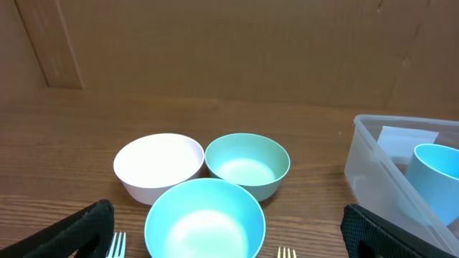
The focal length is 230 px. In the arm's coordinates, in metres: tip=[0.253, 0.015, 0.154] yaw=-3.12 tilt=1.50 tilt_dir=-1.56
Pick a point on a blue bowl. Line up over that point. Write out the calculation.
Blue bowl: pixel (204, 223)
Spot straight below the gripper: below the picture
Offset right in the picture ≈ -0.020 m
Offset up in the picture ≈ 0.119 m
Picture right, in the arm's axes = (cos(yaw), sin(yaw)) = (cos(-3.12), sin(-3.12)) = (-1.000, -0.022)
Picture up, in the arm's axes = (-sin(yaw), cos(yaw)) = (0.022, -1.000)
Move = offset right × picture right + offset up × picture up = -0.020 × (-1.000, -0.022) + 0.119 × (0.022, -1.000) = (0.023, -0.119) m
Goal = tip + move = (0.253, 0.015) + (0.023, -0.119) = (0.276, -0.104) m
Length of the move = √(0.023² + (-0.119)²) = 0.121 m
Lined up before moving (within 0.02 m)? 0.121 ≥ 0.02, so no
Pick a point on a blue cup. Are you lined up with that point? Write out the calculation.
Blue cup: pixel (432, 172)
Spot straight below the gripper: below the picture
Offset right in the picture ≈ 0.231 m
Offset up in the picture ≈ 0.132 m
Picture right, in the arm's axes = (cos(yaw), sin(yaw)) = (cos(-3.12), sin(-3.12)) = (-1.000, -0.022)
Picture up, in the arm's axes = (-sin(yaw), cos(yaw)) = (0.022, -1.000)
Move = offset right × picture right + offset up × picture up = 0.231 × (-1.000, -0.022) + 0.132 × (0.022, -1.000) = (-0.228, -0.137) m
Goal = tip + move = (0.253, 0.015) + (-0.228, -0.137) = (0.025, -0.122) m
Length of the move = √((-0.228)² + (-0.137)²) = 0.266 m
Lined up (within 0.02 m)? 0.266 ≥ 0.02, so no
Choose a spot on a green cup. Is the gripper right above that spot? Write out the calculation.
Green cup: pixel (247, 160)
Spot straight below the gripper: below the picture
Offset right in the picture ≈ 0.039 m
Offset up in the picture ≈ 0.243 m
Picture right, in the arm's axes = (cos(yaw), sin(yaw)) = (cos(-3.12), sin(-3.12)) = (-1.000, -0.022)
Picture up, in the arm's axes = (-sin(yaw), cos(yaw)) = (0.022, -1.000)
Move = offset right × picture right + offset up × picture up = 0.039 × (-1.000, -0.022) + 0.243 × (0.022, -1.000) = (-0.034, -0.244) m
Goal = tip + move = (0.253, 0.015) + (-0.034, -0.244) = (0.219, -0.229) m
Length of the move = √((-0.034)² + (-0.244)²) = 0.246 m
Lined up (within 0.02 m)? 0.246 ≥ 0.02, so no
